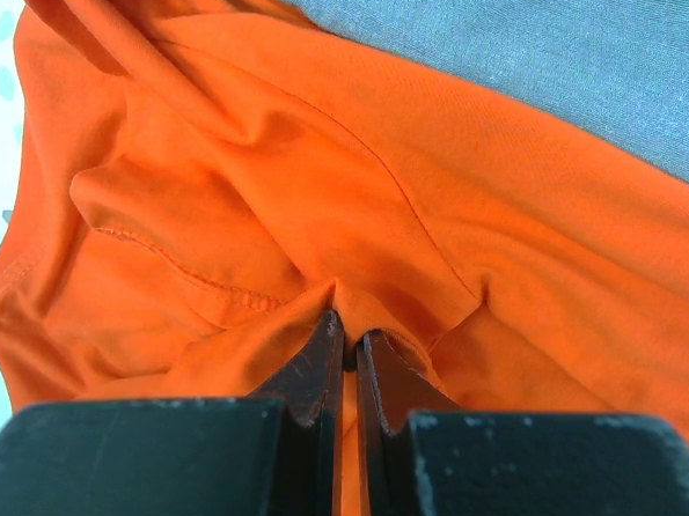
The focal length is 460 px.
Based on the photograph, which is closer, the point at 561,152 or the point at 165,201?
the point at 561,152

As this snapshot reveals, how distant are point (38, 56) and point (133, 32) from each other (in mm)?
63

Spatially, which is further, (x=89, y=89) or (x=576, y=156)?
(x=89, y=89)

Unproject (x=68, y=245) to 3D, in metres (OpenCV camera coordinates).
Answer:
(-0.131, -0.006, 0.217)

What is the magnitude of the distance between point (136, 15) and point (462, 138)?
0.132 m

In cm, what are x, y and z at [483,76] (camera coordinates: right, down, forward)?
(4.3, -5.7, 14.2)

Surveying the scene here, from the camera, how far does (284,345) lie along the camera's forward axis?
154 mm

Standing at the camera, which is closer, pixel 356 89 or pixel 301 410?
pixel 301 410

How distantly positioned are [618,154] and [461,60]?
54 mm

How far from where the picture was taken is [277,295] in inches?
7.08

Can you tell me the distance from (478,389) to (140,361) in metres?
0.154

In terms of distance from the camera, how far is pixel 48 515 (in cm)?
2.9

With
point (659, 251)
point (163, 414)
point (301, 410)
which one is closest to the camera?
point (163, 414)

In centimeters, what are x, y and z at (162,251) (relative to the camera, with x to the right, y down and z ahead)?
(-7.1, -0.2, 17.8)

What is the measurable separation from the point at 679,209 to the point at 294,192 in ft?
0.391

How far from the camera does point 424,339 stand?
0.161m

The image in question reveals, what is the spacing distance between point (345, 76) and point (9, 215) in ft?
0.645

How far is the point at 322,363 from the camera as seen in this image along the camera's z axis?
0.322 feet

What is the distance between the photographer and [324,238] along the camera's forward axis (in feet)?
0.532

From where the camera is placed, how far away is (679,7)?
4.87 inches

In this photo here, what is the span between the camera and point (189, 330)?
19.7 centimetres

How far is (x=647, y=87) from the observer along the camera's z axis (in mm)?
129

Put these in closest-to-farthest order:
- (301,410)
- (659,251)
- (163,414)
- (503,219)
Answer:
(163,414), (301,410), (659,251), (503,219)
